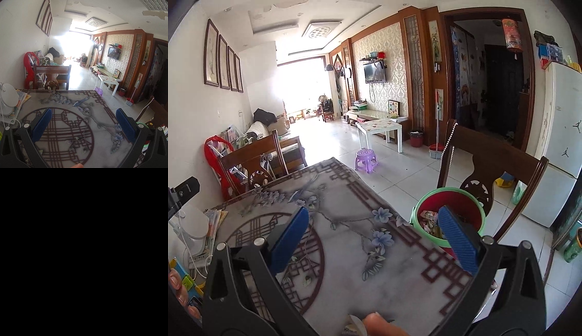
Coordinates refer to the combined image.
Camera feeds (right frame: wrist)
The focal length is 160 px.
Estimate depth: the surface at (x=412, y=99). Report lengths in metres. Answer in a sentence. The depth is 2.5 m.
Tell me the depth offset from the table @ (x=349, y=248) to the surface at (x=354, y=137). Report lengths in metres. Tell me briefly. Looks like 2.9 m.
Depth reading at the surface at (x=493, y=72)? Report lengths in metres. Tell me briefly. Estimated at 2.4 m.
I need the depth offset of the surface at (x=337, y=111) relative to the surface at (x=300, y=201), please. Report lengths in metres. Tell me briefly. 4.4 m.
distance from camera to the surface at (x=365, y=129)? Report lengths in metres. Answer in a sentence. That's 2.2 m.
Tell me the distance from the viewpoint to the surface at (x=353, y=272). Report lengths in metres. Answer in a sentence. I'd estimate 0.3 m.
